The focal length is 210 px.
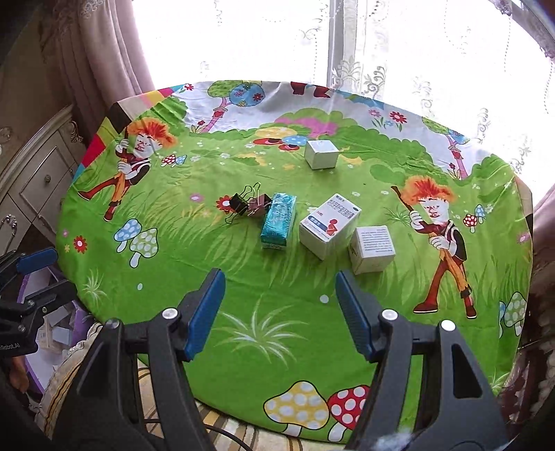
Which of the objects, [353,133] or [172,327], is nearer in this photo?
[172,327]

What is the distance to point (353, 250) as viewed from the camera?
0.761ft

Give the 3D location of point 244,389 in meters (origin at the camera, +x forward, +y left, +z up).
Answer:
(0.158, 0.036, -0.173)

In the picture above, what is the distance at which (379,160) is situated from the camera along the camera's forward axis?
1.207ft

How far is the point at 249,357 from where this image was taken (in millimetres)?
180

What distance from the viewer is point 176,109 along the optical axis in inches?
18.09

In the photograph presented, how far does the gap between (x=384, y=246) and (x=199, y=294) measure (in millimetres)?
193

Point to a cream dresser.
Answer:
(31,180)

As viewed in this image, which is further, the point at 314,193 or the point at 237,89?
the point at 237,89

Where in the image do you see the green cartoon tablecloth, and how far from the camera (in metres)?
(278,312), 0.211 metres

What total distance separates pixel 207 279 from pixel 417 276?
25.0 cm

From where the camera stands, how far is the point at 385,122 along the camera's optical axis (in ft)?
1.378

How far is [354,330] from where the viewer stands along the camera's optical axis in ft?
0.264

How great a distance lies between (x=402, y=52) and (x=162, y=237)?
63.9cm

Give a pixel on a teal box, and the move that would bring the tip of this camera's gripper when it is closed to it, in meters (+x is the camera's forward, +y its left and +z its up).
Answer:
(279, 222), offset (0.122, 0.003, 0.028)

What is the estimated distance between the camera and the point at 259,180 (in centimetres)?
33.9

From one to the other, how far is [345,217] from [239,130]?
0.331 meters

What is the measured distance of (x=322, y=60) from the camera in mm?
469

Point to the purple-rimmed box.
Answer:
(48,333)

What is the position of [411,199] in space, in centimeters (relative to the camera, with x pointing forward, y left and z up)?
(31.0, -22.0, 2.7)

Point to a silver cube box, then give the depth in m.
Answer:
[322,154], 0.329 m
